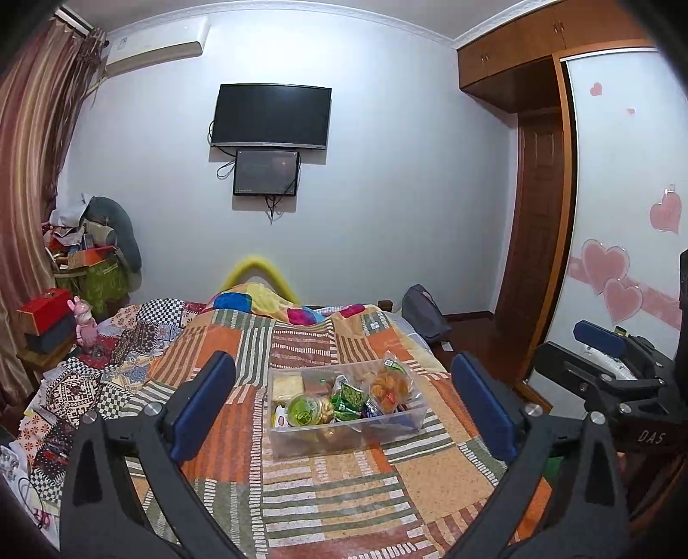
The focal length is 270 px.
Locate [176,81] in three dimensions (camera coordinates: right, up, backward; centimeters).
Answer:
(-114.6, 134.1, -113.5)

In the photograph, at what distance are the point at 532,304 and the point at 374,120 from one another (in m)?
1.88

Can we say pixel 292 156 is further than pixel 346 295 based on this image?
No

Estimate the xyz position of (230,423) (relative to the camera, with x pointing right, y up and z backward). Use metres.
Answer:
(-0.207, -0.262, -0.393)

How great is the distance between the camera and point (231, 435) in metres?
0.37

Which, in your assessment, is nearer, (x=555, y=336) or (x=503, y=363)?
(x=555, y=336)

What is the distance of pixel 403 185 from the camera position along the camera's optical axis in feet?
5.79

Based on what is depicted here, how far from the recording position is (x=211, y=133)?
1336mm

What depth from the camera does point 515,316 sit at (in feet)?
6.45

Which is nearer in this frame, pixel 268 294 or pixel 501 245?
pixel 268 294

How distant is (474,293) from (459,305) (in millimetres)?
193

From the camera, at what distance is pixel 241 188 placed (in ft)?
4.73

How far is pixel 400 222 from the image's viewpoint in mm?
1840

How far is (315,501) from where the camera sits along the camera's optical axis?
0.853ft

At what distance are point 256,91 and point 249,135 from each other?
1.012ft

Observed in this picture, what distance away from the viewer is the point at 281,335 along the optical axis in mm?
776

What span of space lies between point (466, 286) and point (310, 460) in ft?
7.11

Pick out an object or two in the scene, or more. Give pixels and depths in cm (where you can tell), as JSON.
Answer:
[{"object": "green jelly cup", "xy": [303, 409], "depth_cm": 35.5}, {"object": "sandwich cake", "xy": [286, 385], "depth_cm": 43.4}, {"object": "clear plastic bin", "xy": [284, 443]}, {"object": "backpack", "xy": [424, 314], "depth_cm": 180.6}, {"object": "wardrobe", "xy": [624, 215]}, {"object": "TV", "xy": [271, 116], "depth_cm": 135.6}]
